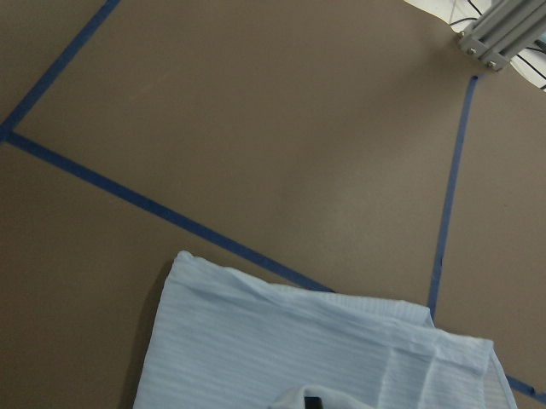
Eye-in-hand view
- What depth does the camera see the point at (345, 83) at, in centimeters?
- 44 cm
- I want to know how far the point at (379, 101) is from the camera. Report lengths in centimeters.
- 45 cm
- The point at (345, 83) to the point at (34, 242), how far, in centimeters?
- 34 cm
